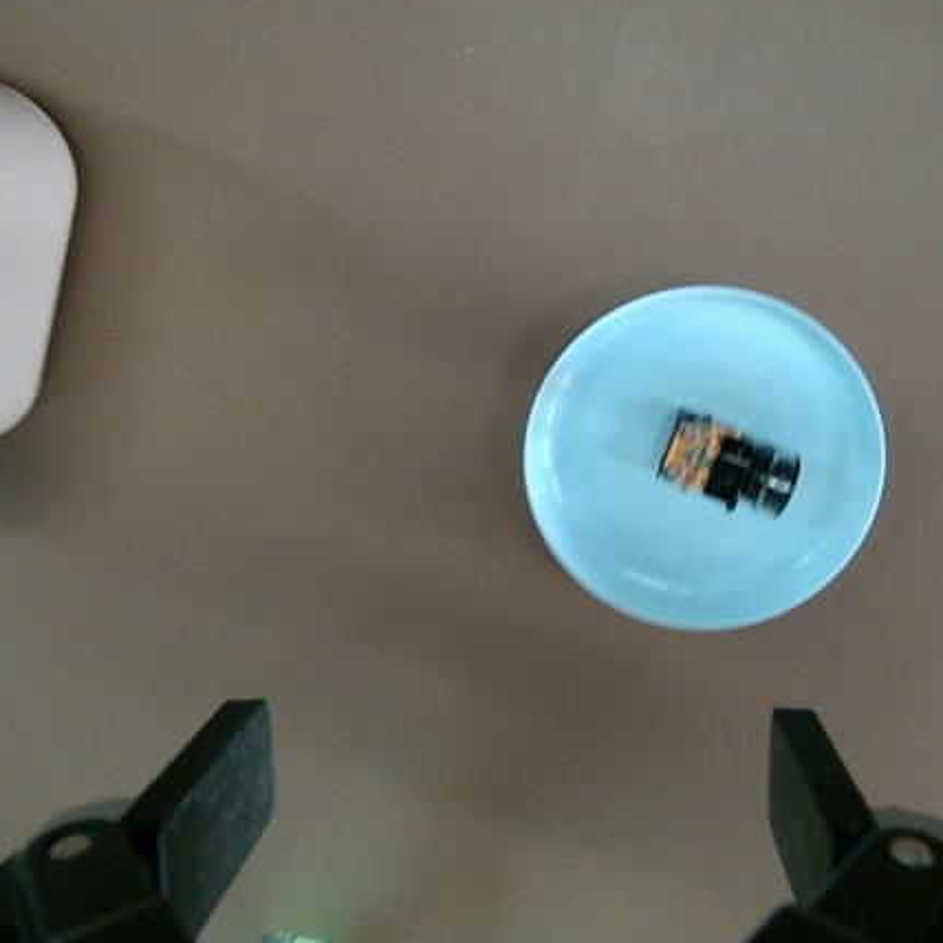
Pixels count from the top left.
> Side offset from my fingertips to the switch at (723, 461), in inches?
Approximately 3 inches to the right.
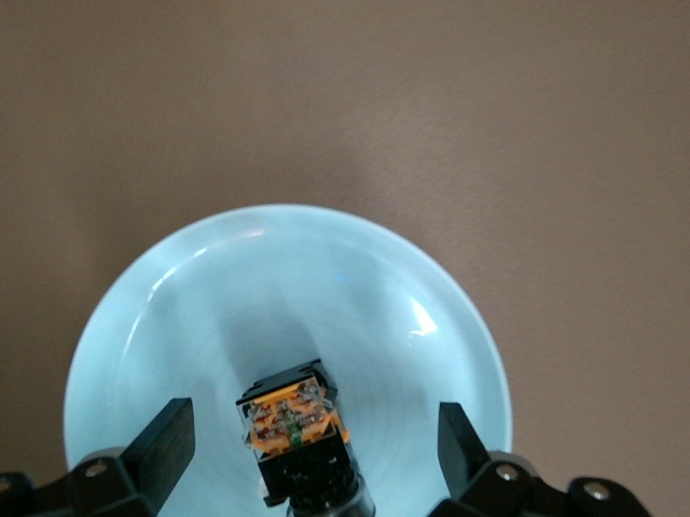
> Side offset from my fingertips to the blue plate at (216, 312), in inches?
Approximately 2 inches to the left.
